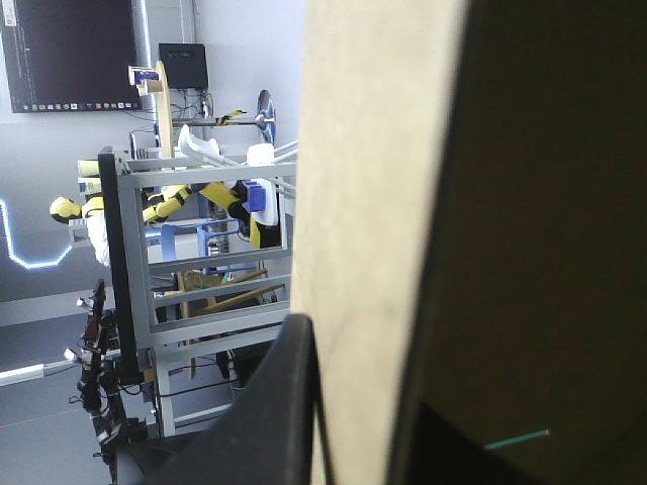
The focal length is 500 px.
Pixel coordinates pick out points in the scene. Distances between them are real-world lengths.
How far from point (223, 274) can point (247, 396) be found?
3.75 m

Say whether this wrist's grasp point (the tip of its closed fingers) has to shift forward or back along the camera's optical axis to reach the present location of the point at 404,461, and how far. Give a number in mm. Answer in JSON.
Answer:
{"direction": "back", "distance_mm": 59}

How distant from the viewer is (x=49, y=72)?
196.41 inches

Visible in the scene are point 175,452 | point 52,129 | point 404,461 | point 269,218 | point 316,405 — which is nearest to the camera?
point 404,461

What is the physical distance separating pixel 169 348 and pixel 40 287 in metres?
3.36

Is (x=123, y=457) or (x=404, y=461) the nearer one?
(x=404, y=461)

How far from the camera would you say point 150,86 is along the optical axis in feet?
14.18

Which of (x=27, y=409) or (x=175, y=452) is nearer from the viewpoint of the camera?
(x=175, y=452)

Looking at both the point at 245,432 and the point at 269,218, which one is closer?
the point at 245,432

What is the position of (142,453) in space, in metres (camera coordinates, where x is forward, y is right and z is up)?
(2.522, -0.885, -1.180)

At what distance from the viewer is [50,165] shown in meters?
5.11

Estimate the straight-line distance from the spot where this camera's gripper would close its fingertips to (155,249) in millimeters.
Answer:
4589

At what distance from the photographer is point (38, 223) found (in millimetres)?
5145

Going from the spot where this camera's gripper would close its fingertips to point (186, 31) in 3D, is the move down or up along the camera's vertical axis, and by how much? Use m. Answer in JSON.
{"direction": "up", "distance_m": 2.016}

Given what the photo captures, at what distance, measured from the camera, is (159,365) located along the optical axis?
2.61 metres

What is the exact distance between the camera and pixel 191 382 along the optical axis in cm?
313.6

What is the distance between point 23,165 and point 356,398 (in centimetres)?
577.9

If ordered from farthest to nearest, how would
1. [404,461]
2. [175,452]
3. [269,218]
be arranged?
[269,218] > [175,452] > [404,461]

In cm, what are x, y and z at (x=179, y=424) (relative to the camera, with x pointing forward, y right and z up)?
(282.2, -78.3, -116.5)

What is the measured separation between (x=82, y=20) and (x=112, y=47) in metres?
0.36

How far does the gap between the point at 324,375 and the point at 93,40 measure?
575.5 centimetres

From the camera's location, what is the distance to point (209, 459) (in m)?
0.06

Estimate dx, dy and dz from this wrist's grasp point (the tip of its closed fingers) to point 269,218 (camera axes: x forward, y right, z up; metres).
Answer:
(3.396, -0.353, 0.022)

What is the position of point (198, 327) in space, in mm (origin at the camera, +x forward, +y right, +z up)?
(2421, -582, -535)

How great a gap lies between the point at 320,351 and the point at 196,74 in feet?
18.16

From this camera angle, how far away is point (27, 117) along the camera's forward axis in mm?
4990

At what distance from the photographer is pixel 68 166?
203.32 inches
